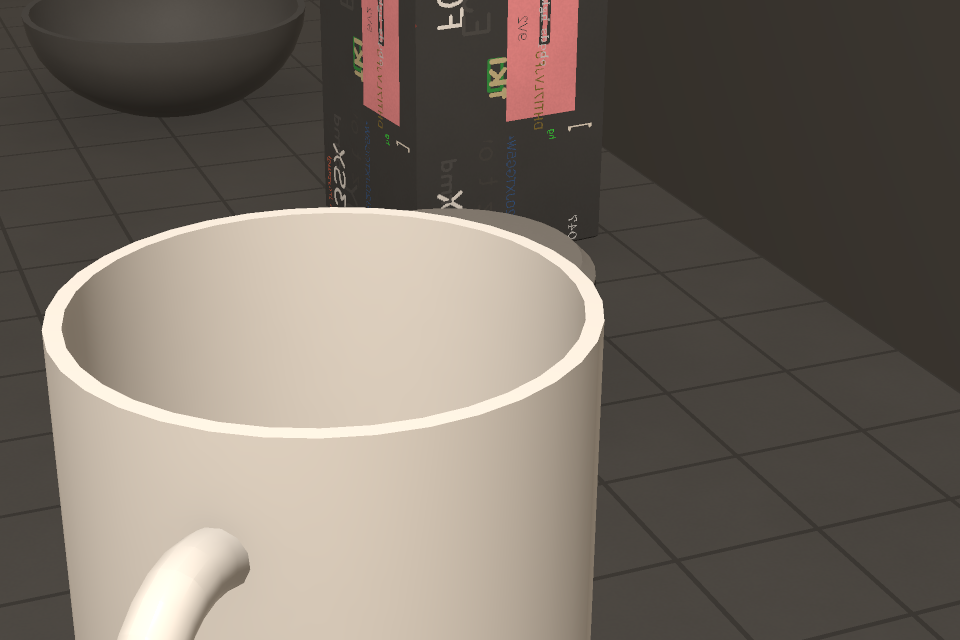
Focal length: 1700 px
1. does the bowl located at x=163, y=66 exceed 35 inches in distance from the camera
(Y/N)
N
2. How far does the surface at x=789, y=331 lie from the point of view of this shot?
20.8 inches
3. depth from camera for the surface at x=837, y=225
40.8 inches
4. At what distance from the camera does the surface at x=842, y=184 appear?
40.3 inches
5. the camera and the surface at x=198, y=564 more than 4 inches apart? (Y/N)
Y
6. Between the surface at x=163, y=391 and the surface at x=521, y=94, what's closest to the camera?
The surface at x=163, y=391
